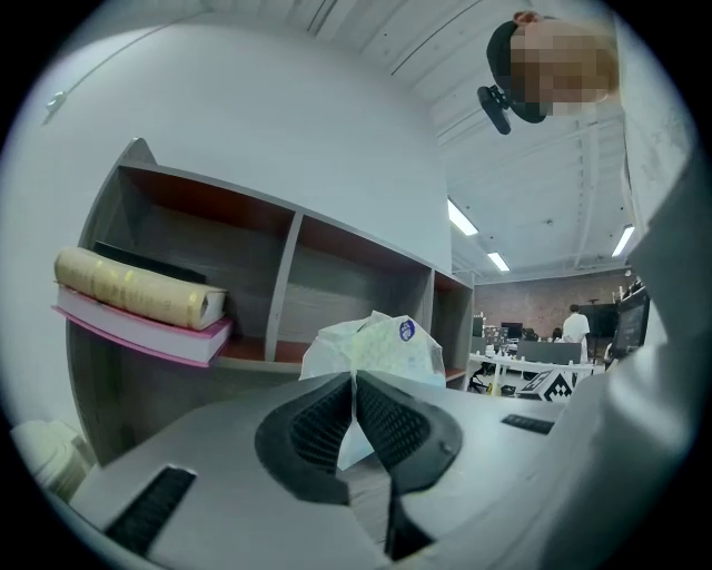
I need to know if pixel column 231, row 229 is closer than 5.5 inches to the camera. no
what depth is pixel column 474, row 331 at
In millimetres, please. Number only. 2148
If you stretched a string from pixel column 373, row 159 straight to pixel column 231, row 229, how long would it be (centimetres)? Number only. 50
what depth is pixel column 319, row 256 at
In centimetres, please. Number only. 37
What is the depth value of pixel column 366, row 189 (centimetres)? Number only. 47
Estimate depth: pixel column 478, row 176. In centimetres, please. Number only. 162
